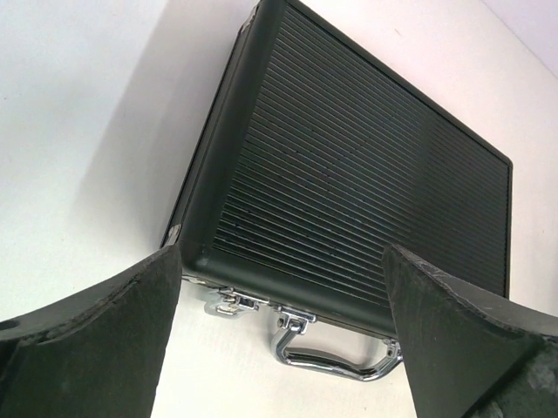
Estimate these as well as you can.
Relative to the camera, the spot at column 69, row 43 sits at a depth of 24 centimetres.
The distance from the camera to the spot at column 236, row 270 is 21 centimetres.
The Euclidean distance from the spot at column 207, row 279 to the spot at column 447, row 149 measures 24 centimetres.
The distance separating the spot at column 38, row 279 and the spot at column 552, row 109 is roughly 73 centimetres.
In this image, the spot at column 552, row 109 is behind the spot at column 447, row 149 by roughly 27 centimetres.
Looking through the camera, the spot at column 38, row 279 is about 21 centimetres away.
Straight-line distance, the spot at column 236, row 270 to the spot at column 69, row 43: 18 centimetres.
